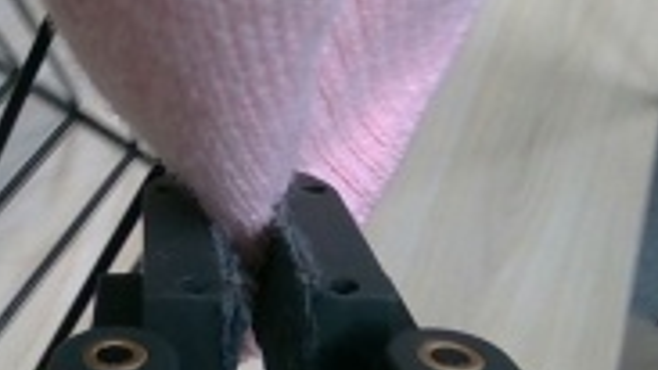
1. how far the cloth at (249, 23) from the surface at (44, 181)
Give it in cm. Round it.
It's about 26 cm.
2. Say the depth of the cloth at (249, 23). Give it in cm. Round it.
Around 8 cm.
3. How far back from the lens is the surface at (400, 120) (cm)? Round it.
Close to 14 cm.
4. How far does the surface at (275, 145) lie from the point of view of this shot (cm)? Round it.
Approximately 9 cm.
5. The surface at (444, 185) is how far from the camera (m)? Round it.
It's 0.40 m away.
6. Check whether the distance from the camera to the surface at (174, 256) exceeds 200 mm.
No
